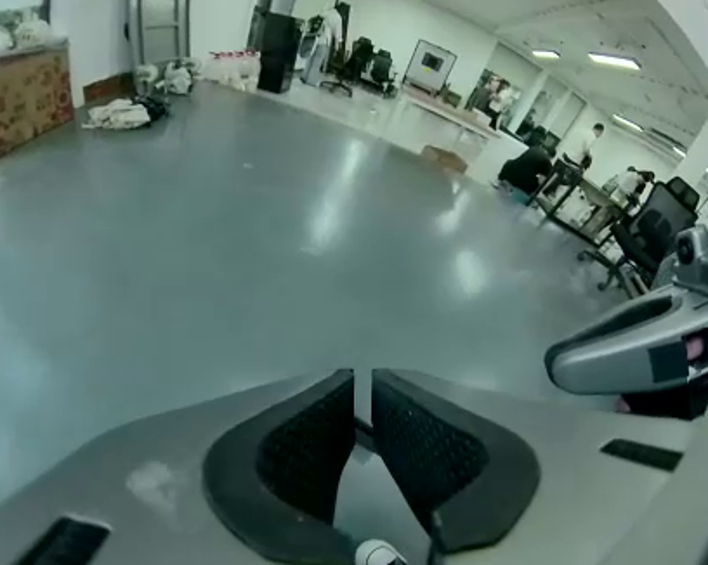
| point (155, 123) camera distance | 1.15 m |
| closer to viewer point (264, 44) vs point (571, 92) | point (264, 44) |
| point (523, 207)-point (472, 214) closer to camera | point (472, 214) |
| greater camera distance (point (368, 0), point (512, 368)) | point (368, 0) |
| point (523, 207) ↔ point (571, 92) distance | 6.34 m |
